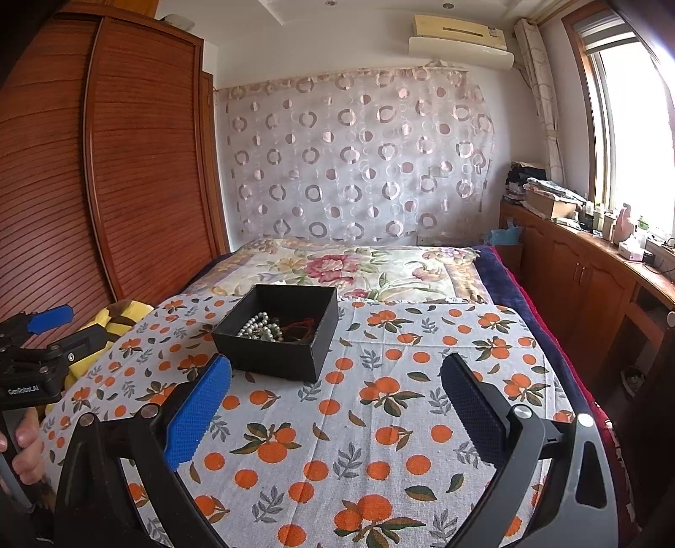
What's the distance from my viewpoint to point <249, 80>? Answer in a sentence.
Point <249, 80> sits about 1685 millimeters away.

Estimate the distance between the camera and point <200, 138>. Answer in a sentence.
It's 1107 millimeters away.

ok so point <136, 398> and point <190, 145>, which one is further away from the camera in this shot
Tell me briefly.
Point <190, 145>.

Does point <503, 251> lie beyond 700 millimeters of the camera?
Yes.

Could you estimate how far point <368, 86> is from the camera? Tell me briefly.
Roughly 1611 millimeters from the viewpoint.

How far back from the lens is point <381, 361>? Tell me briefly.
About 303 millimeters from the camera.

